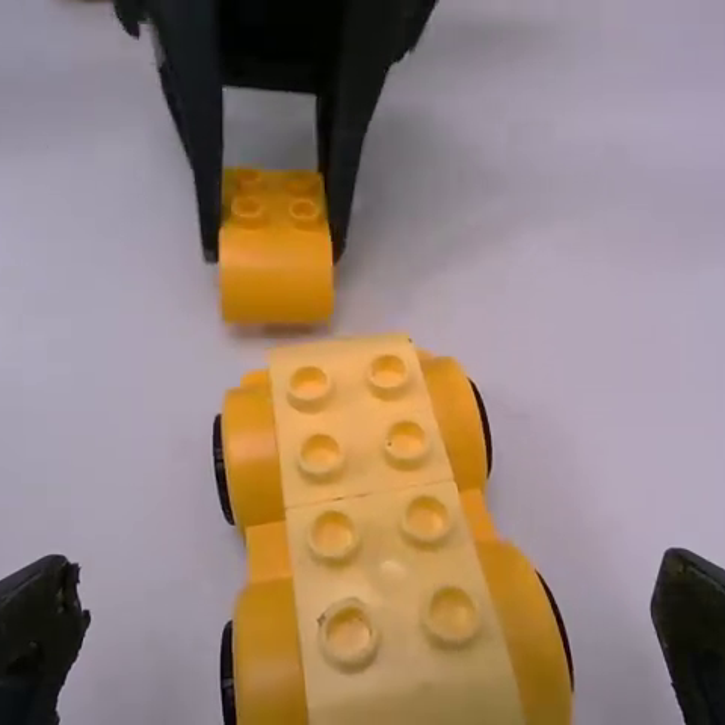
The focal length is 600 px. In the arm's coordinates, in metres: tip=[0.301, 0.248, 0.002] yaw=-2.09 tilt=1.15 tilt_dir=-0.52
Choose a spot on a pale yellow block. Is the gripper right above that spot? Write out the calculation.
Pale yellow block: at (393, 657)
Going straight down, the gripper lands at: (367, 591)
Offset right in the picture ≈ 0.005 m
Offset up in the picture ≈ -0.010 m
Picture right, in the arm's axes = (cos(yaw), sin(yaw)) = (cos(-2.09), sin(-2.09)) = (-0.496, -0.868)
Picture up, in the arm's axes = (-sin(yaw), cos(yaw)) = (0.868, -0.496)
Move = offset right * picture right + offset up * picture up = 0.005 * (-0.496, -0.868) + (-0.010) * (0.868, -0.496) = (-0.011, 0.001) m
Target = tip + move = (0.301, 0.248) + (-0.011, 0.001) = (0.290, 0.249) m
Length of the move = sqrt((-0.011)^2 + 0.001^2) = 0.011 m
Lined up (within 0.02 m)? 0.011 < 0.02, so yes
